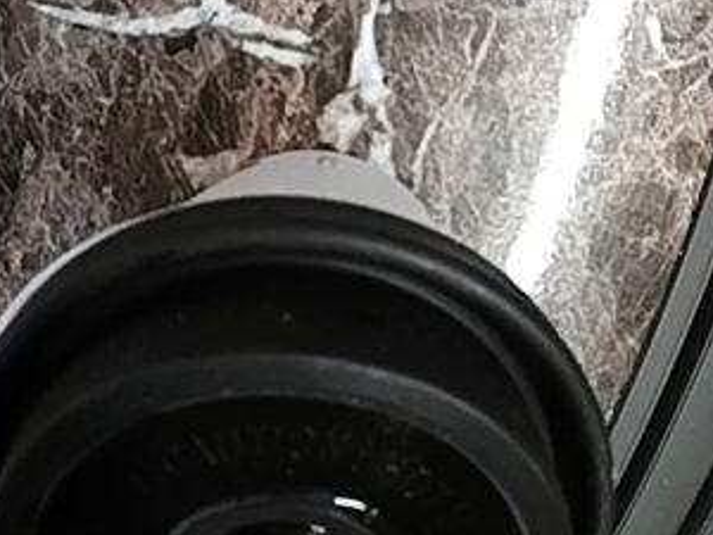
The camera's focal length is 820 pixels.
> distance camera the spot at (x=89, y=265)
Report lengths in cm. Round it. Just the number.
9
> Going by depth from the camera, is the spot at (x=481, y=170) the nearer one relative to the spot at (x=150, y=433)? (yes/no)
No.
> Under 9.7 centimetres from the camera, the spot at (x=39, y=93)? (yes/no)
No.
> Distance of the spot at (x=664, y=407) from the lens? Report lengths in cm. Round it. Just the number.
22
> The spot at (x=635, y=143): more than 29 centimetres from the lens or not? (yes/no)
No.
> please estimate depth for the spot at (x=167, y=1)
Report lengths in cm. Round it. Just the number.
19
> Determine the distance from the spot at (x=481, y=170) to the spot at (x=89, y=265). Report lengths in cm. Round it. Just the number.
13
